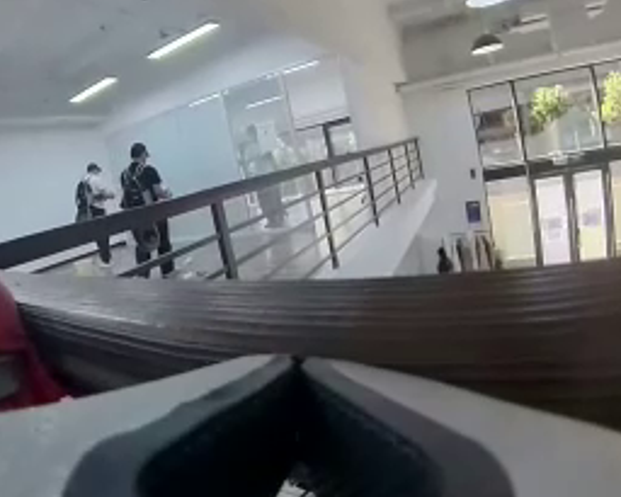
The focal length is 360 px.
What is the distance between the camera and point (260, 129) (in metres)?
5.11

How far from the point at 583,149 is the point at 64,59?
31.876 feet

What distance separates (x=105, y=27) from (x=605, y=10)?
7.81 meters

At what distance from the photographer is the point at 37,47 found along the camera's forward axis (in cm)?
416.9

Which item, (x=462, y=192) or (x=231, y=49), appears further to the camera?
(x=462, y=192)

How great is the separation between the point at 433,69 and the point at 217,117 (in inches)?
161.47

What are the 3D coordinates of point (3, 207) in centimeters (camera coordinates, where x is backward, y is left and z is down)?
(-504.0, 518.2, -47.6)

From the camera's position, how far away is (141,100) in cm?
580.2

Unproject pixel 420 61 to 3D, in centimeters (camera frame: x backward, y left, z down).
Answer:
(-612.7, -213.9, -346.3)

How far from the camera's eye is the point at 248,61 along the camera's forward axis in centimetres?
488.0

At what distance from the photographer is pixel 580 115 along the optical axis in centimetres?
579.4

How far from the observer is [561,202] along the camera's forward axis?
6.53 m

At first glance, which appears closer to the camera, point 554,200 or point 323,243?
point 323,243

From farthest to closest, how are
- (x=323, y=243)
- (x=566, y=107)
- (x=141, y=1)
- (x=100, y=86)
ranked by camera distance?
(x=566, y=107) → (x=100, y=86) → (x=141, y=1) → (x=323, y=243)

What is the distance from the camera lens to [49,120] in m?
5.28

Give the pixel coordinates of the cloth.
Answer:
(3, 326)

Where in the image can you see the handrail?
(605, 321)

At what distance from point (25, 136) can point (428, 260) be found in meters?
8.21

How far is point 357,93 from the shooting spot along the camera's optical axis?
14.604 feet
